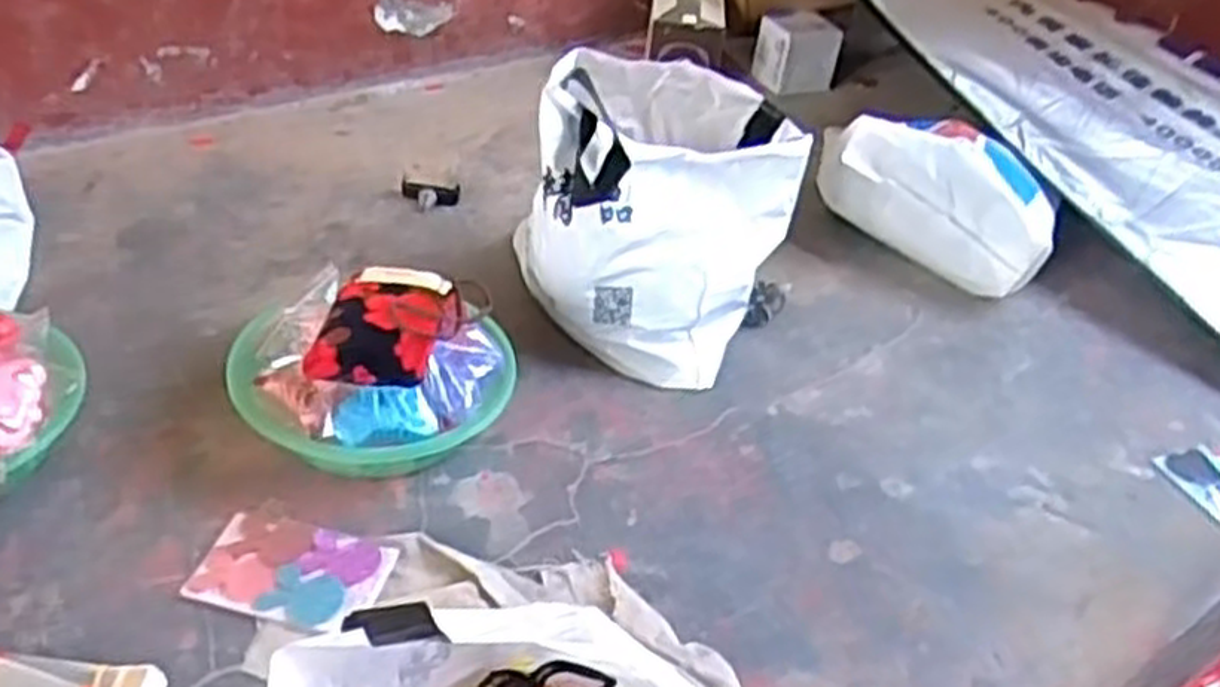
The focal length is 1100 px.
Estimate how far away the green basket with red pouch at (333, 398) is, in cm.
95.5
